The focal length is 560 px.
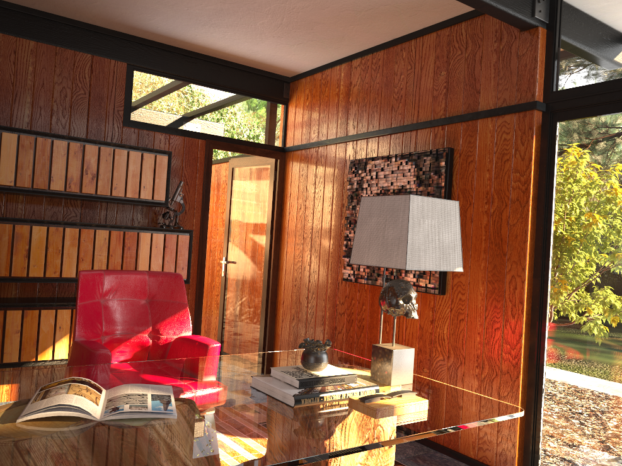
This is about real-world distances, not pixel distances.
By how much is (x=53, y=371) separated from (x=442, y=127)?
249cm

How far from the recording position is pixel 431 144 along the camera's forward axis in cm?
346

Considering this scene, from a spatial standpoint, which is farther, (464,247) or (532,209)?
(464,247)

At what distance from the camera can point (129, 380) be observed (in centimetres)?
200

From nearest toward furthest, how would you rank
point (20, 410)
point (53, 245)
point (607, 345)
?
1. point (20, 410)
2. point (607, 345)
3. point (53, 245)

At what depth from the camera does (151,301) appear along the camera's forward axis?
120 inches

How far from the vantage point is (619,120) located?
8.63ft

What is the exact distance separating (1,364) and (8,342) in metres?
0.14

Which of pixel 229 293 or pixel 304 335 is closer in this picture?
pixel 304 335

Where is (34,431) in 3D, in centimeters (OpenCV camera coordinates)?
(-72, 51, 145)

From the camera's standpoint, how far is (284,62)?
4.41 m

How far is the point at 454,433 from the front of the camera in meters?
3.20

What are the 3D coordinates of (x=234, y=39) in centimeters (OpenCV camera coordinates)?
(-54, -138, 398)

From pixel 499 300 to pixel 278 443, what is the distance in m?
1.89

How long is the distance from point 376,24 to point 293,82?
1.37 m

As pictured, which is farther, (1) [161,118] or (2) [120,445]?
(1) [161,118]

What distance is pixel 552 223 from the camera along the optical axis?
287 centimetres

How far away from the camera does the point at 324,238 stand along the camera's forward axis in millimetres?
4300

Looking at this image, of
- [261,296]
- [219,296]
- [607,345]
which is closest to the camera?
[607,345]

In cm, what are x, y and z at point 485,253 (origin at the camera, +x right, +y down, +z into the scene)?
(97, 11, 310)

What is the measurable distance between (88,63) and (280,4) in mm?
1468

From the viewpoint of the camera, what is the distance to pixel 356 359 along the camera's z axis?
8.61 ft

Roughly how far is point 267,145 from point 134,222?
1.31 metres
